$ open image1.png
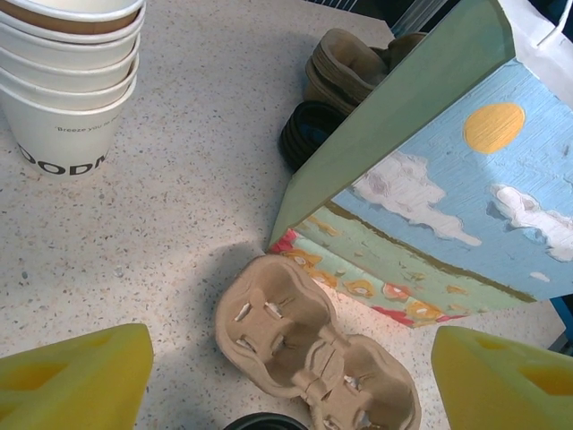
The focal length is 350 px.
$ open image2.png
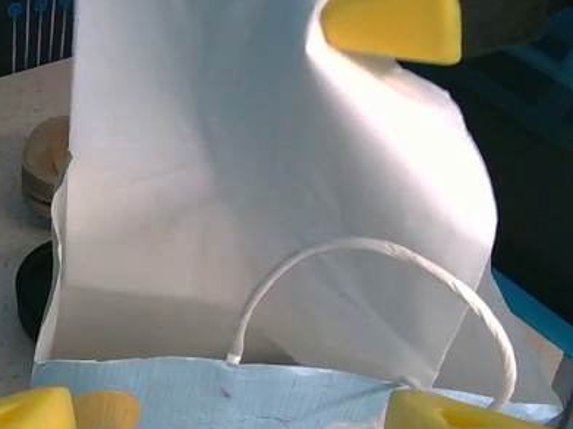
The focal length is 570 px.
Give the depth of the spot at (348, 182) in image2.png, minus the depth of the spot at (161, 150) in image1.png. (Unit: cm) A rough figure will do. -17 centimetres
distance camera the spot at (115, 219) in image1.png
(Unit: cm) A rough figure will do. 30 centimetres
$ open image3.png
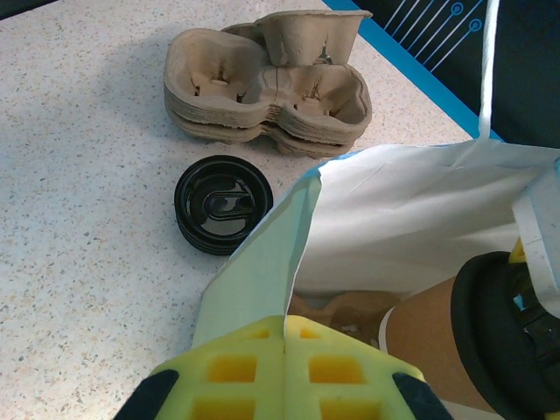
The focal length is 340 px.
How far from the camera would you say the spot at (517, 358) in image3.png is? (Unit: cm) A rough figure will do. 15 centimetres
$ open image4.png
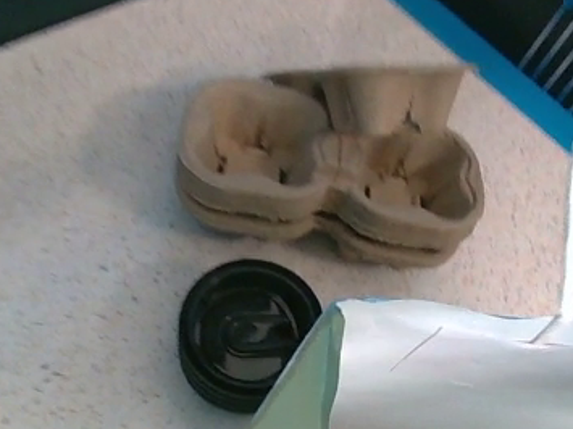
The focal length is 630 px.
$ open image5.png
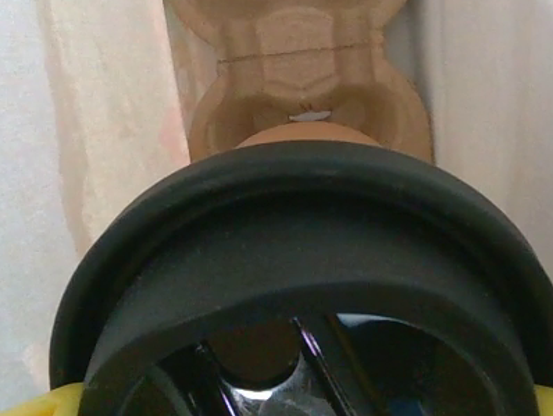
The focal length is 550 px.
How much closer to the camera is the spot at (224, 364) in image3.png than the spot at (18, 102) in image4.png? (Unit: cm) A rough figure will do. 43 centimetres
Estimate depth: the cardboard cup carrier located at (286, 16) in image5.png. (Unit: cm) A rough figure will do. 22 centimetres
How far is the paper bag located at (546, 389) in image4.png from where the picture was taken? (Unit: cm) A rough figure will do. 22 centimetres
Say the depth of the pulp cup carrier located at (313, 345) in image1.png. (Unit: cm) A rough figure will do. 30 centimetres
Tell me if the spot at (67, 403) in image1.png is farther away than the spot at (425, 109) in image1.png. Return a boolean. false
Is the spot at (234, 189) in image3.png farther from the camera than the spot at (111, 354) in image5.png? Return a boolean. true
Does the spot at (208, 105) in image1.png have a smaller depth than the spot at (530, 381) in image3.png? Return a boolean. false
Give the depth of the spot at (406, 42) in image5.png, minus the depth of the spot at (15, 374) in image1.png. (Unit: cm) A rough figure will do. 18 centimetres
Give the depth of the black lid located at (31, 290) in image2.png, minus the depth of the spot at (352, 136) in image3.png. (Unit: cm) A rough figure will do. 8 centimetres
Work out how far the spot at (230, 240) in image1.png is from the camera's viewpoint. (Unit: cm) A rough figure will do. 35 centimetres
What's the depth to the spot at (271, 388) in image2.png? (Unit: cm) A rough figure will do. 21 centimetres
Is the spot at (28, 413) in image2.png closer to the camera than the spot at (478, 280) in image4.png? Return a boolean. true
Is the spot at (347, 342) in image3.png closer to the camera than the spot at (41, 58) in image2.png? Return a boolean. true
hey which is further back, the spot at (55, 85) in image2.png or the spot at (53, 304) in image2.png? the spot at (55, 85) in image2.png
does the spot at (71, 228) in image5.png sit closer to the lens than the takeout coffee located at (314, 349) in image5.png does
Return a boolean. false
